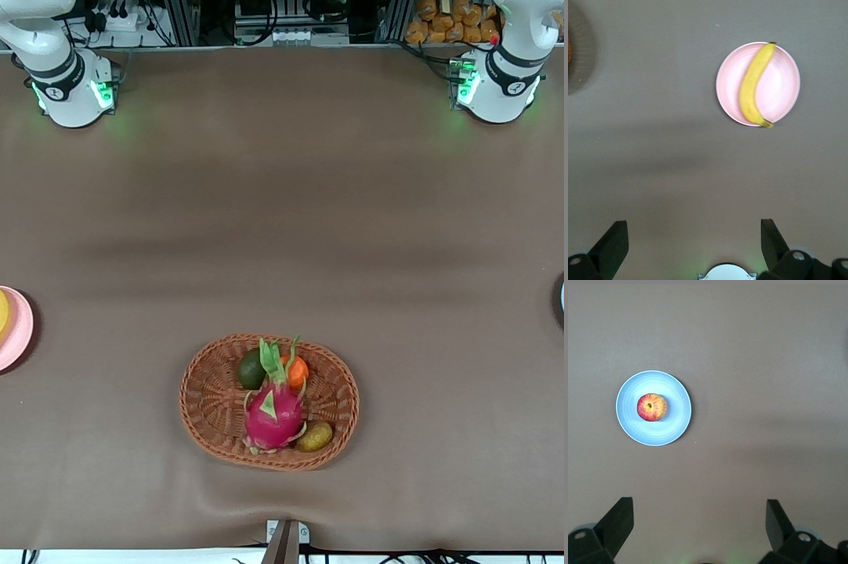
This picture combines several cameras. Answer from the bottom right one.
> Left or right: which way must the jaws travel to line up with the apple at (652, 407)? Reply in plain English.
With the gripper as reference, the apple at (652, 407) sits to the left.
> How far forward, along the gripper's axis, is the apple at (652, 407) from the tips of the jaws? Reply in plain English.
The gripper's remaining advance to be level with the apple at (652, 407) is 39.9 cm.
